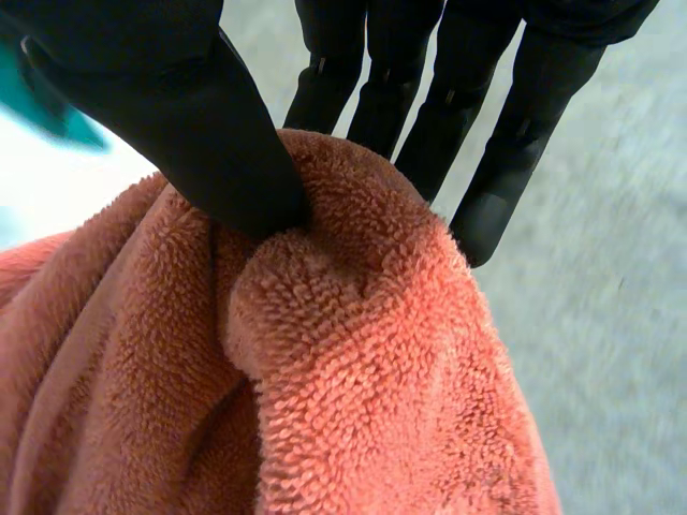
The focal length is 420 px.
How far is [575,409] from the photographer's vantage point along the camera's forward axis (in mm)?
604

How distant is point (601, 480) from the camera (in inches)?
23.14

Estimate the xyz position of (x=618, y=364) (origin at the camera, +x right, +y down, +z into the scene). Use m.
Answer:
(0.394, 0.156, 0.591)

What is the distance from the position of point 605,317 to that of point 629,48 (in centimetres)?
39.5

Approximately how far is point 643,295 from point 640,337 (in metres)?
0.059

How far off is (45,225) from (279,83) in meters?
0.513

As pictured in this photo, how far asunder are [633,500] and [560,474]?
0.297 feet

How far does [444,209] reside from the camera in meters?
0.685

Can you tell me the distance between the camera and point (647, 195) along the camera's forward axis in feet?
1.951

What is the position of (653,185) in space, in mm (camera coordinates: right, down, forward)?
(444, -98, 593)

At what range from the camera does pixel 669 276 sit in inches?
22.80

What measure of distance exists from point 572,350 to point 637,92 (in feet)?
1.266

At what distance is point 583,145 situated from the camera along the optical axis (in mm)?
626

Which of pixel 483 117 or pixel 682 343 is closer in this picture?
pixel 682 343

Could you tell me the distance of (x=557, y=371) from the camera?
61.6 centimetres

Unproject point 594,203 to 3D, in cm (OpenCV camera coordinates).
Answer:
(37.3, -7.5, 61.6)

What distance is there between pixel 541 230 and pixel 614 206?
0.337 ft

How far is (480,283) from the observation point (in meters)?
0.660

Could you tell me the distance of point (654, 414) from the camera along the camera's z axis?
574mm
